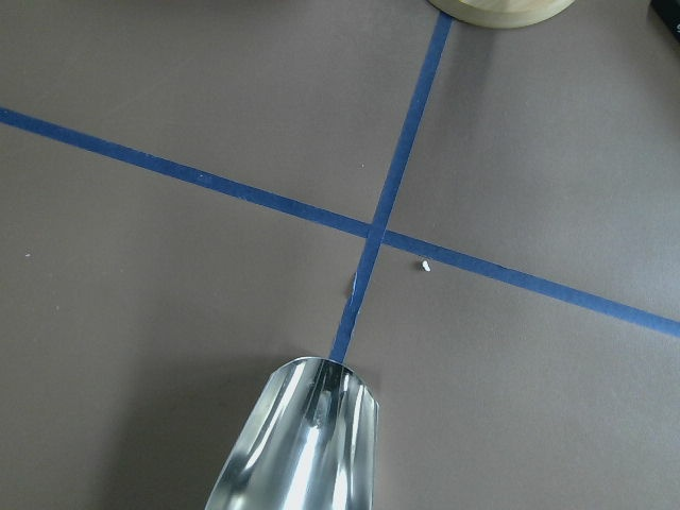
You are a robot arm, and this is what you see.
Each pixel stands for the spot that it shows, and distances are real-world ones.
The vector from the point at 323,336 to the point at 651,322 has a length of two hundred twenty-two millimetres.
Straight-line distance, the point at 60,381 to the point at 190,66: two hundred twenty-six millimetres.
Measured from the camera, the point at 184,327 is three hundred twenty-four millimetres away.
The point at 60,381 sits three hundred twenty-one millimetres from the camera.
Relative to the camera, the point at 323,336 sits at a depth of three hundred twenty-six millimetres.
From the viewpoint of this photo, the point at 436,325 is three hundred twenty-nine millimetres away.
The point at 190,66 sits three hundred thirty millimetres from the camera.
